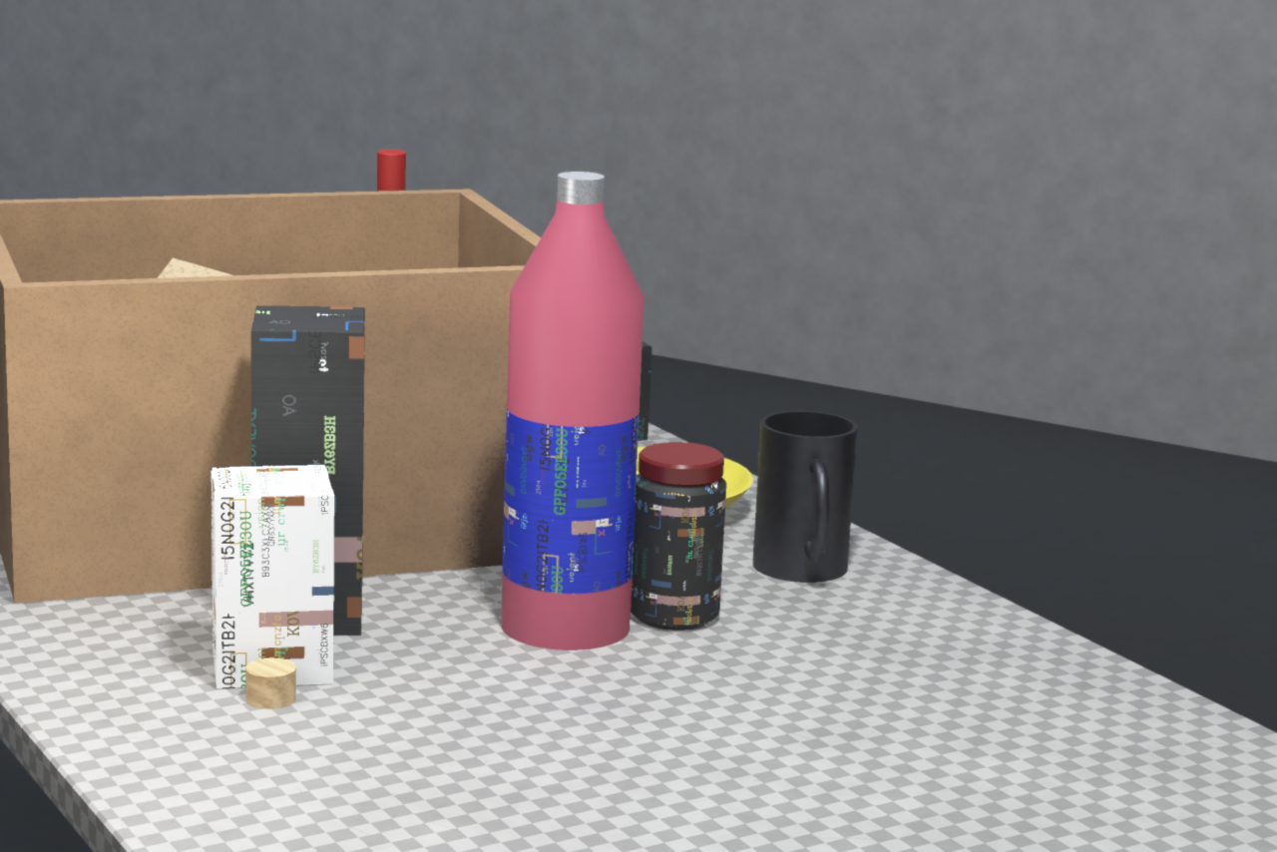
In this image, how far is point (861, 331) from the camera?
4932 millimetres

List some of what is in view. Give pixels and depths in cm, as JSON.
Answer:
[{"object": "bottle", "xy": [572, 431], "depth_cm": 154.9}, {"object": "jar", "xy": [678, 536], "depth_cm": 161.0}]

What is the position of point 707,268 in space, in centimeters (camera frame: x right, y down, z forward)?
(14.7, -33.3, 506.7)

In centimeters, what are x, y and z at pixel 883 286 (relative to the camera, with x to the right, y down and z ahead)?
(50.0, -28.4, 488.5)

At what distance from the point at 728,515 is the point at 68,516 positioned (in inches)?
20.66

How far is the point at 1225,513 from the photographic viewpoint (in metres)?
4.257

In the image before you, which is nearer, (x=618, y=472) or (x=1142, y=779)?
(x=1142, y=779)

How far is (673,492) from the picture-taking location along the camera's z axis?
5.260 ft

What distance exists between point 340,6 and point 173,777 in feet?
13.638

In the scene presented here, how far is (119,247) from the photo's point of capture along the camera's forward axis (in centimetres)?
187.6

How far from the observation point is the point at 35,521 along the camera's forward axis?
1.620 meters

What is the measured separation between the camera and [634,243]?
5.138m

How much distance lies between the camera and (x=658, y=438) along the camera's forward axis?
207.9 centimetres

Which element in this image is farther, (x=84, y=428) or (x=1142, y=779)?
(x=84, y=428)

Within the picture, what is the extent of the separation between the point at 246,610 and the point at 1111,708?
55.3 cm

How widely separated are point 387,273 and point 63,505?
271 millimetres

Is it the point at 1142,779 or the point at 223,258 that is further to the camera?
the point at 223,258

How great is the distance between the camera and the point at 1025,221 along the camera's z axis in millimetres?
4710
